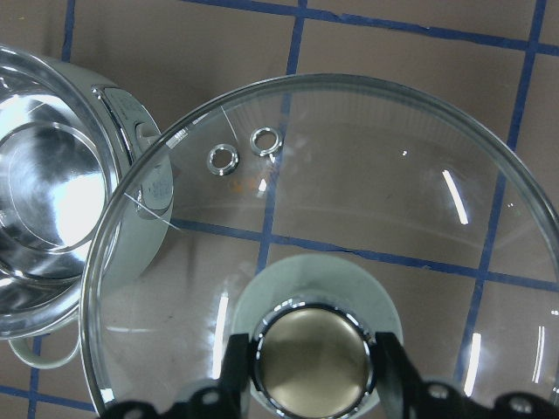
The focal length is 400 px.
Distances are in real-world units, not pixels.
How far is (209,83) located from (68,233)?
21.1 centimetres

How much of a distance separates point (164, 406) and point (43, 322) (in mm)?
137

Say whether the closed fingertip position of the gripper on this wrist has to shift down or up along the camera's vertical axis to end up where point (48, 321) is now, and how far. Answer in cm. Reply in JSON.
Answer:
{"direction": "down", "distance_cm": 3.4}

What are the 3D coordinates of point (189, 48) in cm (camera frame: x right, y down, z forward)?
(-9.9, -16.6, 42.3)

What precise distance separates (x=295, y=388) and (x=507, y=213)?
314mm

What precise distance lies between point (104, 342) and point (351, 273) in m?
0.138

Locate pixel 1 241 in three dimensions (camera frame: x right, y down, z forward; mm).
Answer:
(-288, 35, 409)

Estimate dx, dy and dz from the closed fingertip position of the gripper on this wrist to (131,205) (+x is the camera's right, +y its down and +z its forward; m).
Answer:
(-0.091, -0.061, 0.052)

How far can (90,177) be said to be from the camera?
401 mm

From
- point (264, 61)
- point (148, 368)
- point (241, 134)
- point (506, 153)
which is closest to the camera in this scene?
point (506, 153)

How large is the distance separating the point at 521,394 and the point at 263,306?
93mm

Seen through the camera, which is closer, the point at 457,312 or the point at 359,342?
the point at 359,342

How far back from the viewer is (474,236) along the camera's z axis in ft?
1.390

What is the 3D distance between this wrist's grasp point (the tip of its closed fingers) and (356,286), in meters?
0.034

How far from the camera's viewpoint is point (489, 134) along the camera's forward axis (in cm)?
19.4

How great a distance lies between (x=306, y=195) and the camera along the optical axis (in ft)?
1.351

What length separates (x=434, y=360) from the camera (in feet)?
1.461

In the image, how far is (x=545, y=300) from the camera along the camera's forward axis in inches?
16.44

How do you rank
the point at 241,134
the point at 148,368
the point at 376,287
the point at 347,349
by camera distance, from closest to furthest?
the point at 347,349 → the point at 376,287 → the point at 241,134 → the point at 148,368

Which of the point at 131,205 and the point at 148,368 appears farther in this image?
the point at 148,368

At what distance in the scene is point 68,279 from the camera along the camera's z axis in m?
0.404

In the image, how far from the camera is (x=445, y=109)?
0.644 feet

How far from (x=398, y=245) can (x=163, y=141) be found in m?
0.301

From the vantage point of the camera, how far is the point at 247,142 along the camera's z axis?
247mm

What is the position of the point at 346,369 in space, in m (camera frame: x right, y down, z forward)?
(0.021, 0.056, 0.139)

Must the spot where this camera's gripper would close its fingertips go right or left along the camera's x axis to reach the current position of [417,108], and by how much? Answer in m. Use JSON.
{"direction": "right", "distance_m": 0.056}
